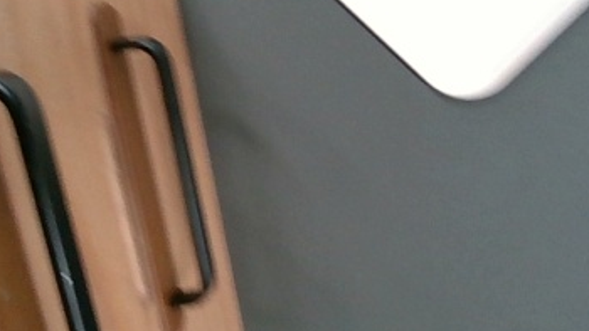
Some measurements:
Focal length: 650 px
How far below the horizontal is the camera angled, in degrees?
roughly 71 deg
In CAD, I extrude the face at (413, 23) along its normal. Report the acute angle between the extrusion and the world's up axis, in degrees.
roughly 1 deg
